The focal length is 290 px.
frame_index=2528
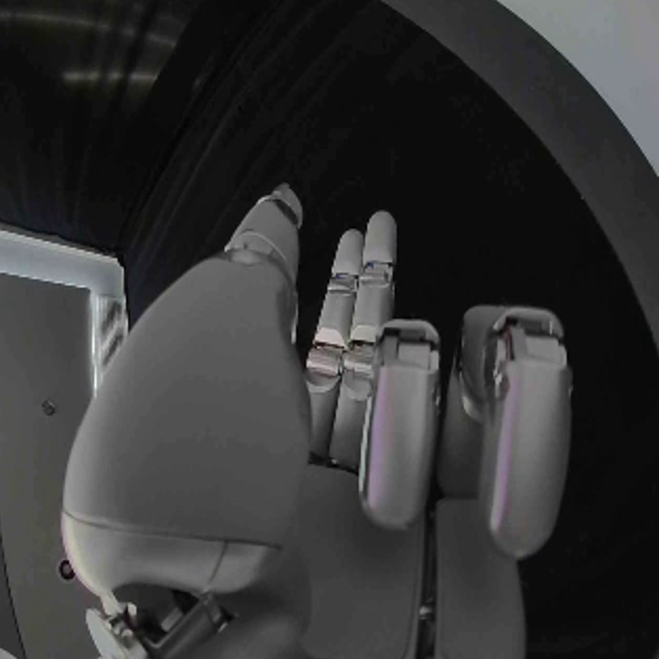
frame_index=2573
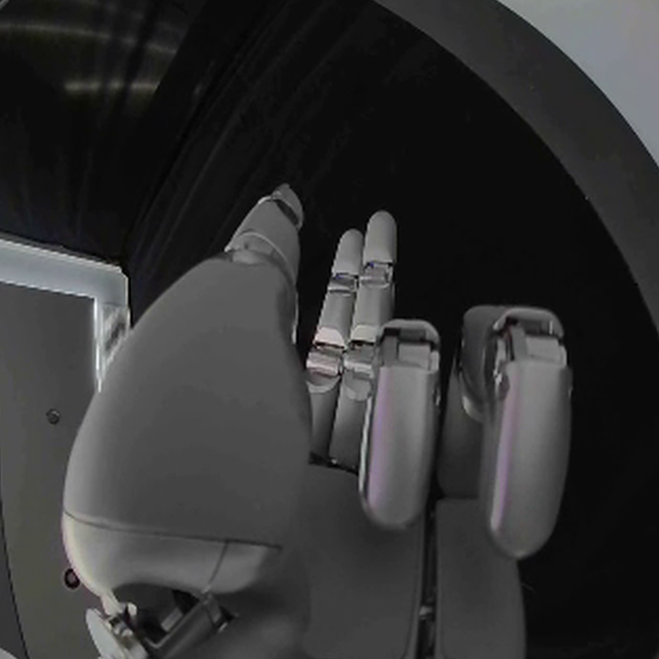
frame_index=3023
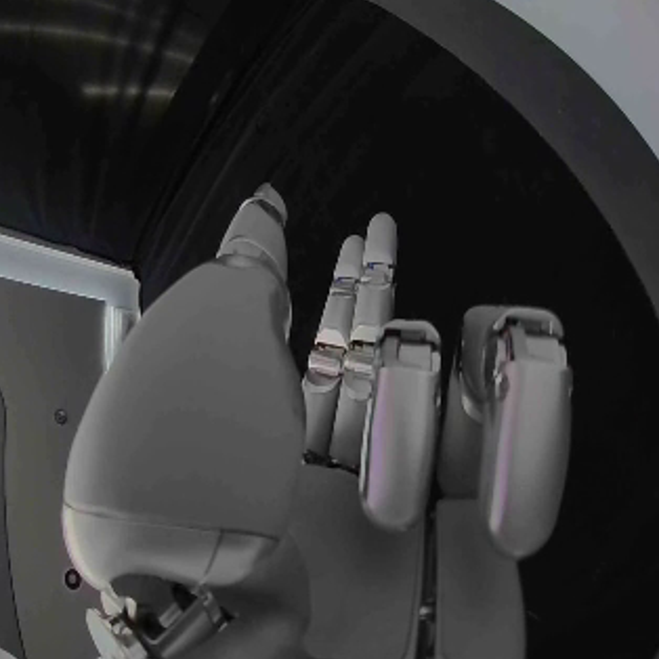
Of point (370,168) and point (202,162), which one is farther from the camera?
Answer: point (202,162)
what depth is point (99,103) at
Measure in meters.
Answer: 0.732 m
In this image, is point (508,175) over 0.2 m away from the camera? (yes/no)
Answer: yes
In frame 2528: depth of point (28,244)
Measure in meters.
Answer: 1.013 m
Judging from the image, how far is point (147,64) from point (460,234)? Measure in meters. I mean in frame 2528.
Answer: 1.117 m
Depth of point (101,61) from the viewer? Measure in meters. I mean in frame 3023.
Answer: 0.616 m
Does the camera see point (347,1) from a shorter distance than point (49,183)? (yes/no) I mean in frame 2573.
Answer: yes
